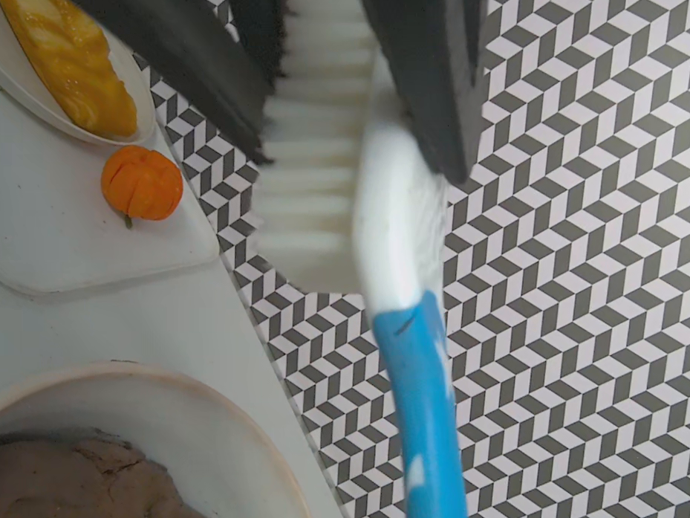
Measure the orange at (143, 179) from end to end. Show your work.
Physical size ≈ 6.7 cm
Opposite edges: (131, 219), (152, 150)
Apparent size = √((152 − 131)² + (219 − 150)²) = 72 px
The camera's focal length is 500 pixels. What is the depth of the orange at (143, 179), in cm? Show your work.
Depth = focal length × physical size ÷ apparent size = 500 × 6.7 ÷ 72 = 46.5 cm
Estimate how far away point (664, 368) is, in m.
0.522
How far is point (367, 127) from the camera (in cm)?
8.9
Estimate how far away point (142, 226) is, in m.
0.529
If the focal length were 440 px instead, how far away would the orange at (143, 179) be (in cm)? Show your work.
Depth = focal length × physical size ÷ apparent size = 440 × 6.7 ÷ 72 = 40.9 cm
